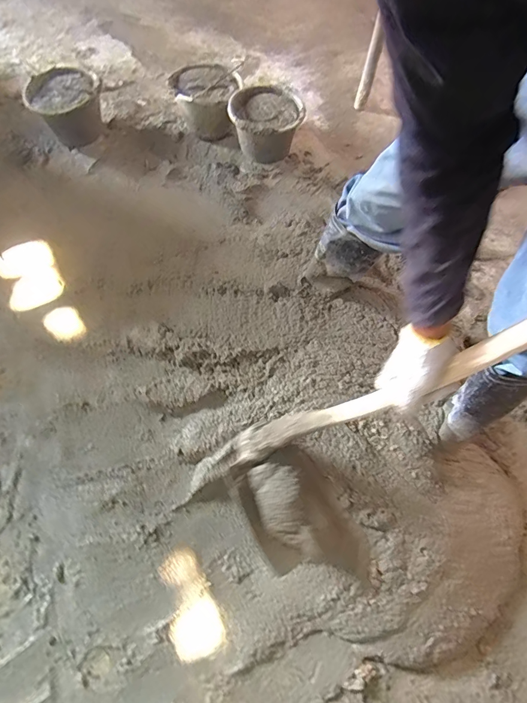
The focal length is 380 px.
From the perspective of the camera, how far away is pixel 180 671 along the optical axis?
0.743 metres

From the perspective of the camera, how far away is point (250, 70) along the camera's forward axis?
159.7 cm

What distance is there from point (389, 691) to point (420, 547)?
274 mm

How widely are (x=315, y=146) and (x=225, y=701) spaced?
1.600 meters

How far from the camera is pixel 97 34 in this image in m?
1.709

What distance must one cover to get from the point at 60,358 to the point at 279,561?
0.749 meters

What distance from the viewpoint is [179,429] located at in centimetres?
93.4

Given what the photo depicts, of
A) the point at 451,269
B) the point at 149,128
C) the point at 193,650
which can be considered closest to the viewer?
the point at 451,269

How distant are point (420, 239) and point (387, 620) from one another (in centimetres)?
72.6

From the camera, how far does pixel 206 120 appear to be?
1300 mm

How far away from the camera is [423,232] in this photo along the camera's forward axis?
423mm

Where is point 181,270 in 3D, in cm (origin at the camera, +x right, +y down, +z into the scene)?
(-22.8, -22.4, 106.7)

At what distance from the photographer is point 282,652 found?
75.9cm

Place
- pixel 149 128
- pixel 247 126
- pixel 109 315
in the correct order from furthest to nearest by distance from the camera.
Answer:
pixel 149 128 → pixel 247 126 → pixel 109 315

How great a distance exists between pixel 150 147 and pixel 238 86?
0.377 meters

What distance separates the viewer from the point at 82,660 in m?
0.750

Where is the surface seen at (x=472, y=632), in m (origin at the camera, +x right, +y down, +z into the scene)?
(0.416, 0.559, 0.761)

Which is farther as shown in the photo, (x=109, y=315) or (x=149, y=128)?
(x=149, y=128)

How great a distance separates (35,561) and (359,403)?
0.762 m

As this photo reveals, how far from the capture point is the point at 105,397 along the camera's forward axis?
3.183 ft

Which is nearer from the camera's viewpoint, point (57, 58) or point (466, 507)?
point (466, 507)

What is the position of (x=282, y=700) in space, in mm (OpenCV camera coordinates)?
(37, 667, 733)

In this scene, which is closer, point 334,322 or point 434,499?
point 434,499
